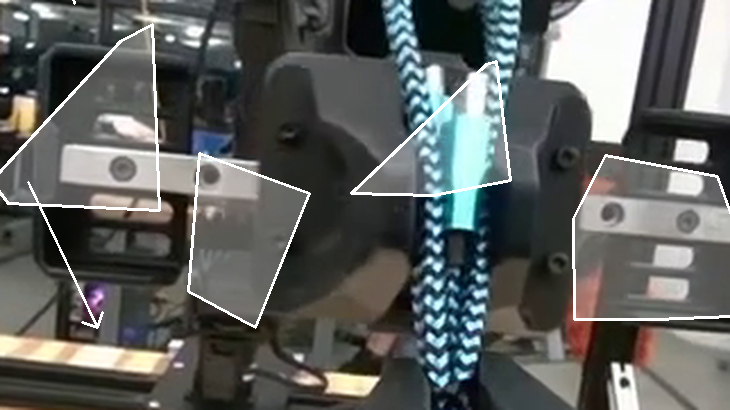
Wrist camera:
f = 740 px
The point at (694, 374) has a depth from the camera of 3.9 metres.
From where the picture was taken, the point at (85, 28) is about 4.4 metres away.
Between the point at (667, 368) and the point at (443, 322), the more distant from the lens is the point at (667, 368).
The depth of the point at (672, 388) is 3.6 metres.
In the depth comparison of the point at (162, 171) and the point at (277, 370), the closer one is the point at (162, 171).
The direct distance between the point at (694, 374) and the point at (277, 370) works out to 3.7 metres.
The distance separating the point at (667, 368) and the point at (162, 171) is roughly 4.2 metres.
